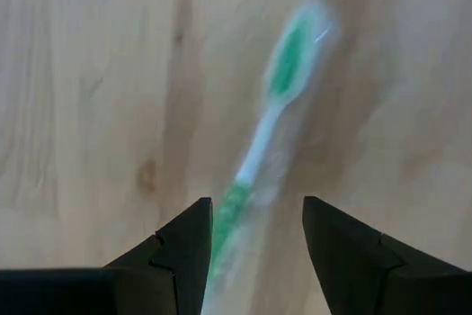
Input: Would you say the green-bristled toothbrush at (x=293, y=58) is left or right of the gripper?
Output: right
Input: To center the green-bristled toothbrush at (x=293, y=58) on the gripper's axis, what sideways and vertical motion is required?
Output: 1.4 cm to the right, then 5.3 cm up
